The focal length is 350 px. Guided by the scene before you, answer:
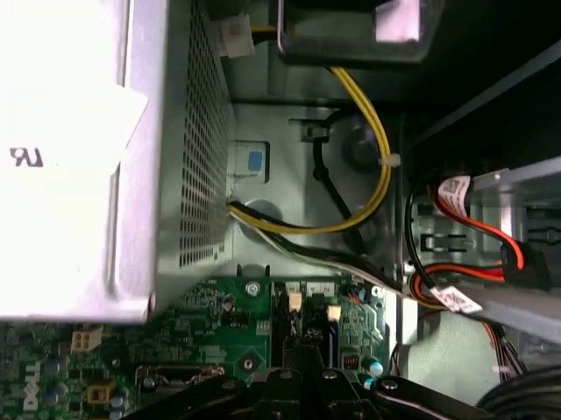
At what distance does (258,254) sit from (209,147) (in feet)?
0.344

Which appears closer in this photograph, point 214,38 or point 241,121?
point 214,38

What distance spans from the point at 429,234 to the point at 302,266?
81 mm

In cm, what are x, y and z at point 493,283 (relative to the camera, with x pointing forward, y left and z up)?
(14.7, -9.1, -2.9)

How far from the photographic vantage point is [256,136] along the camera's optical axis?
220mm

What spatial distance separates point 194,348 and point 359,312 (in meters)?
0.098

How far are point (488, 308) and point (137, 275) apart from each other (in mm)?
125

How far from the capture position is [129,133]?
0.208 feet

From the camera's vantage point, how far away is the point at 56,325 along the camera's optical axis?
196 mm

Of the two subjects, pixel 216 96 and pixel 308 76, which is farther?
pixel 308 76

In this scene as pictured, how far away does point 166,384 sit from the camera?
0.194 meters

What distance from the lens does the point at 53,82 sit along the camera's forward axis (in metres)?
0.063

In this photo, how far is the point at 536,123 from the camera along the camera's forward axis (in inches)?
4.60

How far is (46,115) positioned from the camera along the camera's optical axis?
63mm

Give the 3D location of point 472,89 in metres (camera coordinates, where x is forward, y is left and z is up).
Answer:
(0.183, -0.103, 0.067)

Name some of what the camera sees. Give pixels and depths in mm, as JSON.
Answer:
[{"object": "metal power supply box", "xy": [80, 174], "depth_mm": 63}]

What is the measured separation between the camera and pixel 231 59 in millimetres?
159

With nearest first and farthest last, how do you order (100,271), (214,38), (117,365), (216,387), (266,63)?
(100,271) < (216,387) < (214,38) < (266,63) < (117,365)
